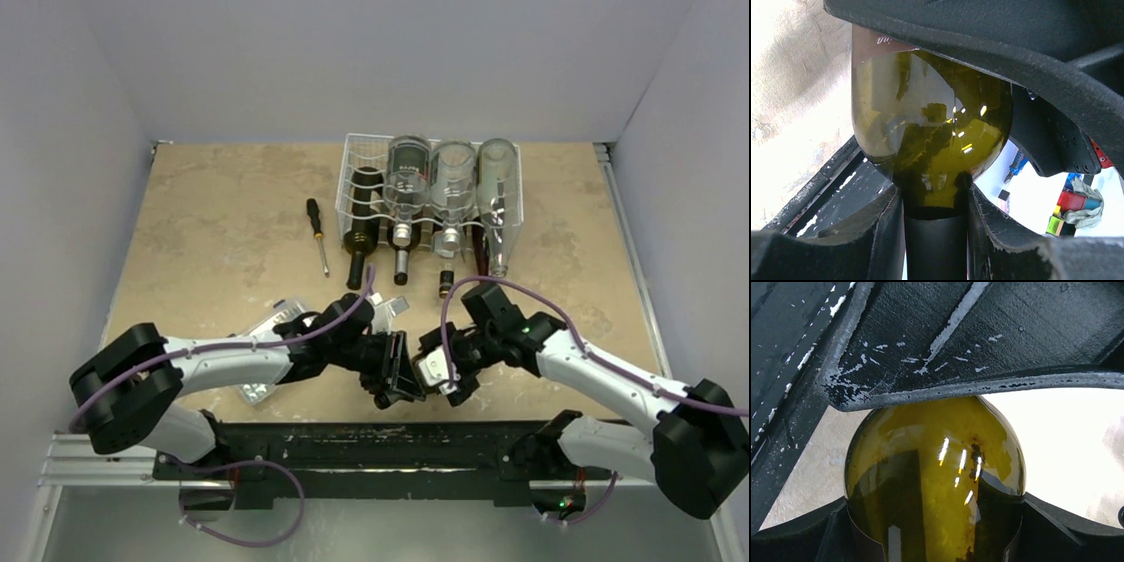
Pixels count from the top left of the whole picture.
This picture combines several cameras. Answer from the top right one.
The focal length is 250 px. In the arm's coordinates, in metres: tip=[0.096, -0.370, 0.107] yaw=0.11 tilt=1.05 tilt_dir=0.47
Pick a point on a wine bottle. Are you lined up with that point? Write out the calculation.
Wine bottle: pixel (931, 126)
Spot straight below the gripper: (831, 137)
Error right in the picture ≈ -0.031 m, ignoring height (the point only appears right of the landing spot because of the viewpoint)
Error up in the picture ≈ 0.055 m
Picture right, in the arm's axes = (cos(yaw), sin(yaw)) = (cos(0.11), sin(0.11)) = (0.994, 0.110)
Picture up, in the arm's axes = (-sin(yaw), cos(yaw)) = (-0.110, 0.994)
Move = error right × picture right + error up × picture up = -0.031 × (0.994, 0.110) + 0.055 × (-0.110, 0.994) = (-0.037, 0.051) m
Target = tip + move = (0.096, -0.370) + (-0.037, 0.051) = (0.059, -0.319) m
Distance to move = √((-0.037)² + 0.051²) = 0.063 m
Lined up (within 0.02 m)? 0.063 ≥ 0.02, so no
